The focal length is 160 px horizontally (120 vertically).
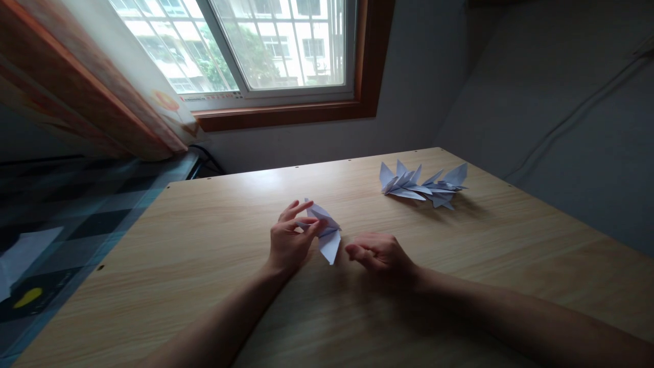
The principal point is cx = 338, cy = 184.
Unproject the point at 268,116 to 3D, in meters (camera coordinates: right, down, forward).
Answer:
(-0.362, -0.468, 0.842)

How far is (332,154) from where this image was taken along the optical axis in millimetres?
1101

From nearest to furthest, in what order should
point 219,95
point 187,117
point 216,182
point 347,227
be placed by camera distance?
point 347,227 → point 216,182 → point 187,117 → point 219,95

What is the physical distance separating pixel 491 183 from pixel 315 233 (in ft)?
1.609

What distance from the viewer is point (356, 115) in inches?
36.61

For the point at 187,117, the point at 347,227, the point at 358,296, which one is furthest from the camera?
the point at 187,117

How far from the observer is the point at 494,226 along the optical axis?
328 mm

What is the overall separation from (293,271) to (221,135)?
3.162 ft

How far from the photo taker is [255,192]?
43.3 centimetres

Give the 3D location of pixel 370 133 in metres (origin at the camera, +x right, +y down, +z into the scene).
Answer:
(0.201, -0.438, 1.044)

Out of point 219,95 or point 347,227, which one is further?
point 219,95

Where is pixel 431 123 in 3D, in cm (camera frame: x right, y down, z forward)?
(61.0, -53.8, 107.5)

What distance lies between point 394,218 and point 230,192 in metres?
0.421

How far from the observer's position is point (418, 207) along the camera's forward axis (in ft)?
1.243

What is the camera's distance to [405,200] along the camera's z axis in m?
0.396

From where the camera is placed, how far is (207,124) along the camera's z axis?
0.778m

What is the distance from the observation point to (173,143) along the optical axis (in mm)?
661

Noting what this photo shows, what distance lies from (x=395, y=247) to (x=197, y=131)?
1.038 m

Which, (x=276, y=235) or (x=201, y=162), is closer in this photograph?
(x=276, y=235)

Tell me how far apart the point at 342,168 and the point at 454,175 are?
0.968 ft

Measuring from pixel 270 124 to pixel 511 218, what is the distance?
104.4cm

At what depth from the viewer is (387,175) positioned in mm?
409

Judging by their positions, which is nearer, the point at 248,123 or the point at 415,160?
the point at 415,160
